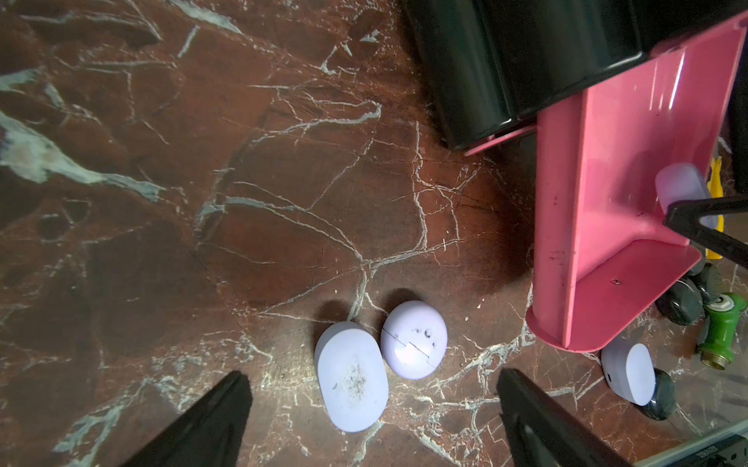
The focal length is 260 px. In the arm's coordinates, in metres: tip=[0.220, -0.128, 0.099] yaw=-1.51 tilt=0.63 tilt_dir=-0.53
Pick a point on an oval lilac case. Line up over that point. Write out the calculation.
Oval lilac case: at (351, 380)
Where the gripper would land: (324, 317)
Error right in the picture ≈ 0.010 m
Error up in the picture ≈ -0.029 m
Picture right, in the arm's axes = (cos(yaw), sin(yaw)) = (cos(-1.51), sin(-1.51)) = (0.061, -0.998)
Picture up, in the arm's axes = (-sin(yaw), cos(yaw)) = (0.998, 0.061)
Move = error right × picture right + error up × picture up = 0.010 × (0.061, -0.998) + (-0.029) × (0.998, 0.061) = (-0.028, -0.012) m
Target = tip + move = (0.220, -0.128) + (-0.028, -0.012) = (0.192, -0.140) m
Distance to move = √((-0.028)² + (-0.012)²) = 0.030 m
Lined up to begin with (within 0.02 m)? 0.030 ≥ 0.02, so no
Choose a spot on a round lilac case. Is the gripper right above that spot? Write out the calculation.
Round lilac case: at (680, 183)
Where the gripper would land: (324, 317)
Error right in the picture ≈ 0.223 m
Error up in the picture ≈ 0.085 m
Picture right, in the arm's axes = (cos(yaw), sin(yaw)) = (cos(-1.51), sin(-1.51)) = (0.061, -0.998)
Picture up, in the arm's axes = (-sin(yaw), cos(yaw)) = (0.998, 0.061)
Move = error right × picture right + error up × picture up = 0.223 × (0.061, -0.998) + 0.085 × (0.998, 0.061) = (0.098, -0.217) m
Target = tip + move = (0.220, -0.128) + (0.098, -0.217) = (0.318, -0.345) m
Distance to move = √(0.098² + (-0.217)²) = 0.238 m
Lined up (within 0.02 m)? 0.238 ≥ 0.02, so no
